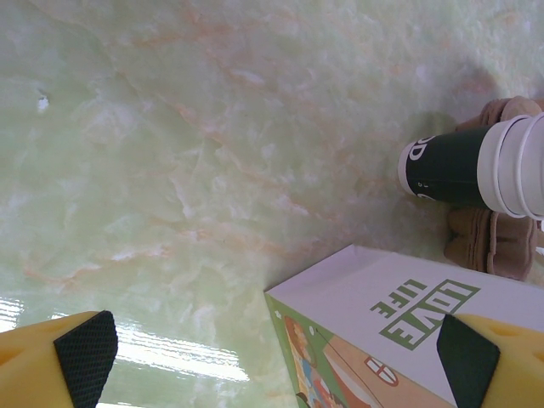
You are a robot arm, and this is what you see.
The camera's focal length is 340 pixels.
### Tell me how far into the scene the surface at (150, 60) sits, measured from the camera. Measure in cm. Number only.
23.6

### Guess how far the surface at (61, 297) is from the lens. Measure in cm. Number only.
22.0

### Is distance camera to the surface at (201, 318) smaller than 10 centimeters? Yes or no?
no

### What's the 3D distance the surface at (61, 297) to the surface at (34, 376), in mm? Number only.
185

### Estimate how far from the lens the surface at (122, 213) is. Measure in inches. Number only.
9.3

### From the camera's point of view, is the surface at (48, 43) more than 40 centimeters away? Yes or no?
no

